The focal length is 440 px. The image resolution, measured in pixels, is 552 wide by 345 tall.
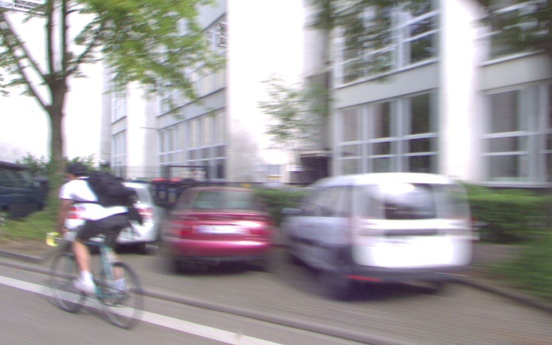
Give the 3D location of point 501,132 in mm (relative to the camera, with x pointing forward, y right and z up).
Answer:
(14420, 7599, 1303)

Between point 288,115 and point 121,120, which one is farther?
point 121,120

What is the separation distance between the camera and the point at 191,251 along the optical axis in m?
6.72

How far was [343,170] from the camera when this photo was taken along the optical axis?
18.1 m

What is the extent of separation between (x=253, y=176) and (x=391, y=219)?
12.7 meters

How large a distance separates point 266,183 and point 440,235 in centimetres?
999

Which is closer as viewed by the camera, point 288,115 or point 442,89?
point 442,89

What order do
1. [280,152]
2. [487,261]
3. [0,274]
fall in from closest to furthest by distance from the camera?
1. [0,274]
2. [487,261]
3. [280,152]

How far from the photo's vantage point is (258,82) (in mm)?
18368

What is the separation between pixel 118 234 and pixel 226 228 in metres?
2.43

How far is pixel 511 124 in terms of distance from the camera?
14.7 meters

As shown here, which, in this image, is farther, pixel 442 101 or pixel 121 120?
pixel 121 120

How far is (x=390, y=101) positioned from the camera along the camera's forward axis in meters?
15.3

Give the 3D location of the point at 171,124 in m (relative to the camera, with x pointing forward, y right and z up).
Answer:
(25.03, -5.79, 2.56)

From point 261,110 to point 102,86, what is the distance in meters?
18.8

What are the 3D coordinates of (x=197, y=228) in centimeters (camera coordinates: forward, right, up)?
(678, -118, -81)

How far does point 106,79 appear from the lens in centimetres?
3275

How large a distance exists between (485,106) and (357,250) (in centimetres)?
1081

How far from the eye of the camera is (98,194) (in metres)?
4.62

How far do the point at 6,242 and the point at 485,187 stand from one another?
13.0 meters

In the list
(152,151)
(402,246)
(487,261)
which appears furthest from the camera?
(152,151)

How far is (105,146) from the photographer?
32728mm

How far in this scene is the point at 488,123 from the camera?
544 inches
